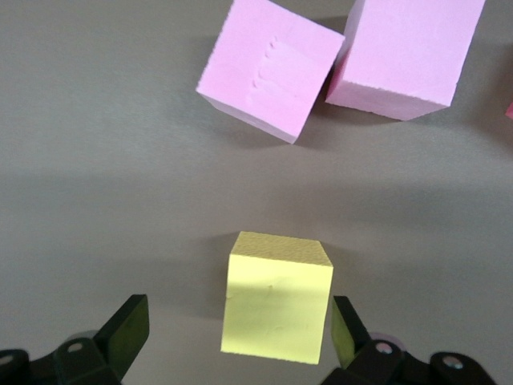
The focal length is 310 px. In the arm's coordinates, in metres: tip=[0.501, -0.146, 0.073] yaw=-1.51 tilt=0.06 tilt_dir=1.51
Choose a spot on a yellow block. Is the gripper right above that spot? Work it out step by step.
Yellow block: pixel (278, 274)
Going straight down, the gripper lands at: (243, 298)
Offset right in the image ≈ 0.021 m
Offset up in the image ≈ 0.015 m
Image right, in the arm's axes = (cos(yaw), sin(yaw)) = (cos(-1.51), sin(-1.51)) = (0.061, -0.998)
Image up, in the arm's axes = (-sin(yaw), cos(yaw)) = (0.998, 0.061)
Move = offset right · image right + offset up · image up = 0.021 · (0.061, -0.998) + 0.015 · (0.998, 0.061) = (0.016, -0.020) m
Goal = tip + move = (0.501, -0.146) + (0.016, -0.020) = (0.517, -0.166) m
Length of the move = √(0.016² + (-0.020)²) = 0.026 m
Lined up (within 0.02 m)? 0.026 ≥ 0.02, so no
